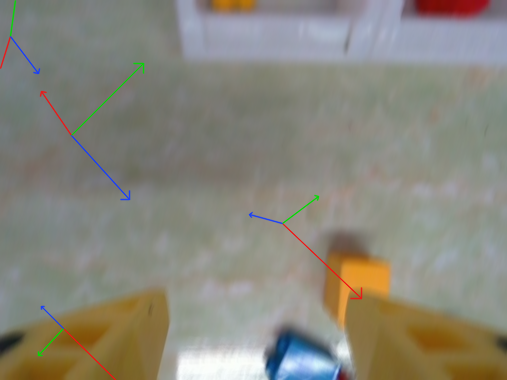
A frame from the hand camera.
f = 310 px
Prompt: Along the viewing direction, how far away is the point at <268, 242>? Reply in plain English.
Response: Roughly 22.3cm from the viewpoint.

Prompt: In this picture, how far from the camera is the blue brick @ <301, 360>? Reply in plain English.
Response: It's roughly 20.5cm from the lens.

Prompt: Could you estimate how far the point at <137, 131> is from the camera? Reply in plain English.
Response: 22.3cm.

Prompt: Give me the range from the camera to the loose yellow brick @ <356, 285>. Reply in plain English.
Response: The depth is 19.5cm.

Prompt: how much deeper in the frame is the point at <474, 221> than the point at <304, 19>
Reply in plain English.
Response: I'd say 4.5cm.

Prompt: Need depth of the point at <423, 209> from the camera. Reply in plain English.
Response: 23.1cm, roughly.

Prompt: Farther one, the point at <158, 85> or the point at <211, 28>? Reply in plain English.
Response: The point at <158, 85> is the more distant one.

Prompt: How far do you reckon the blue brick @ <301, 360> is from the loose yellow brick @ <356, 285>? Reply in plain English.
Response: I get 6.4cm.

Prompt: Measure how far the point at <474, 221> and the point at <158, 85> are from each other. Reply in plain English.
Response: About 25.7cm apart.

